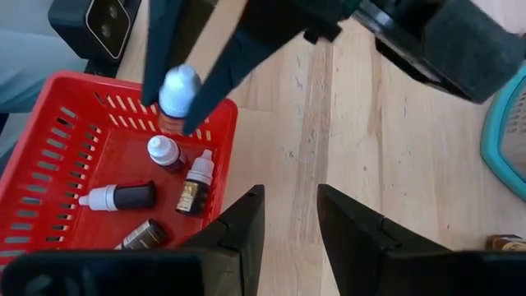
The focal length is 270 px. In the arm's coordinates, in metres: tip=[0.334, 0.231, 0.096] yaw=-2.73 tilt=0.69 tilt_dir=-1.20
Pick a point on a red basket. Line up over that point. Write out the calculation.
Red basket: pixel (80, 152)
Where the gripper would land: (274, 216)
Gap right in the image ≈ -0.135 m
Gap up in the image ≈ 0.039 m
Image right, in the arm's axes = (cos(yaw), sin(yaw)) = (cos(-2.73), sin(-2.73)) = (-0.916, -0.400)
Image up, in the arm's axes = (-sin(yaw), cos(yaw)) = (0.400, -0.916)
Move = gap right × image right + gap up × image up = -0.135 × (-0.916, -0.400) + 0.039 × (0.400, -0.916) = (0.139, 0.018) m
New position = tip + move = (0.334, 0.231) + (0.139, 0.018) = (0.473, 0.249) m
Length of the move = √(0.139² + 0.018²) = 0.140 m
Already lined up (within 0.02 m)? 0.140 ≥ 0.02, so no
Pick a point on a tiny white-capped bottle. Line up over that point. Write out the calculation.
Tiny white-capped bottle: pixel (196, 186)
Where the gripper would land: (274, 216)
Gap right in the image ≈ -0.055 m
Gap up in the image ≈ 0.017 m
Image right, in the arm's axes = (cos(yaw), sin(yaw)) = (cos(-2.73), sin(-2.73)) = (-0.916, -0.400)
Image up, in the arm's axes = (-sin(yaw), cos(yaw)) = (0.400, -0.916)
Move = gap right × image right + gap up × image up = -0.055 × (-0.916, -0.400) + 0.017 × (0.400, -0.916) = (0.057, 0.006) m
New position = tip + move = (0.334, 0.231) + (0.057, 0.006) = (0.391, 0.237) m
Length of the move = √(0.057² + 0.006²) = 0.057 m
Already lined up (within 0.02 m)? 0.057 ≥ 0.02, so no
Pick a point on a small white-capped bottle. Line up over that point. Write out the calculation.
Small white-capped bottle: pixel (165, 152)
Where the gripper would land: (274, 216)
Gap right in the image ≈ -0.071 m
Gap up in the image ≈ 0.034 m
Image right, in the arm's axes = (cos(yaw), sin(yaw)) = (cos(-2.73), sin(-2.73)) = (-0.916, -0.400)
Image up, in the arm's axes = (-sin(yaw), cos(yaw)) = (0.400, -0.916)
Move = gap right × image right + gap up × image up = -0.071 × (-0.916, -0.400) + 0.034 × (0.400, -0.916) = (0.079, -0.003) m
New position = tip + move = (0.334, 0.231) + (0.079, -0.003) = (0.413, 0.228) m
Length of the move = √(0.079² + (-0.003)²) = 0.079 m
Already lined up (within 0.02 m)? 0.079 ≥ 0.02, so no
